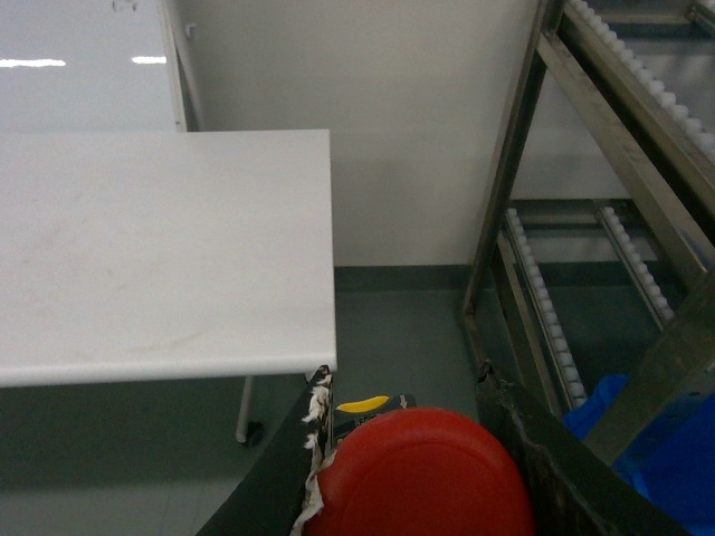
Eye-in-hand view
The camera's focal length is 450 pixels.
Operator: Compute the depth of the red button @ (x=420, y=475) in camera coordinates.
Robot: Approx. 0.069 m
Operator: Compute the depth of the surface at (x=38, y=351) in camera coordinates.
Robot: Approx. 0.430 m
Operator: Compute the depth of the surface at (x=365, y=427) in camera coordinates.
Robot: Approx. 0.075 m
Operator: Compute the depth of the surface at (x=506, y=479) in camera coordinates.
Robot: Approx. 0.072 m
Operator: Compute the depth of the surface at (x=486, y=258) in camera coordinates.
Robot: Approx. 1.161 m
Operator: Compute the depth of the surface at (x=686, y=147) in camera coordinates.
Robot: Approx. 0.558 m
